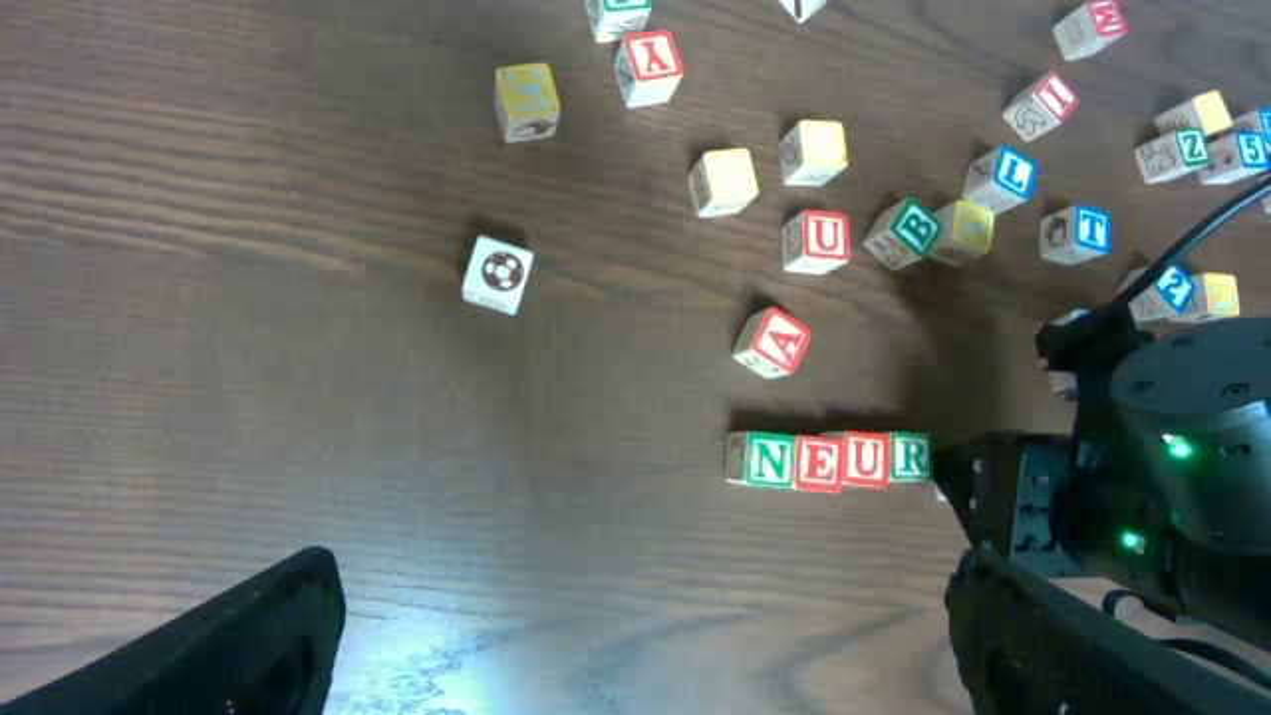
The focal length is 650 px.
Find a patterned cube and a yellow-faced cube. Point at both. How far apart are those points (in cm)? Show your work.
Patterned cube: pixel (819, 229), depth ≈ 38.8 cm
Yellow-faced cube: pixel (527, 100), depth ≈ 35.5 cm
Offset in the image plane ≈ 18.2 cm
Depth offset = 38.8 − 35.5 = 3.3 cm
Distance = √(offset in the image plane² + depth offset²) = √(18.2² + 3.3²) = 18.5 cm
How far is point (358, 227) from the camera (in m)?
0.350
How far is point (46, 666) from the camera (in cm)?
29.0
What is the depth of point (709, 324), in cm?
39.3
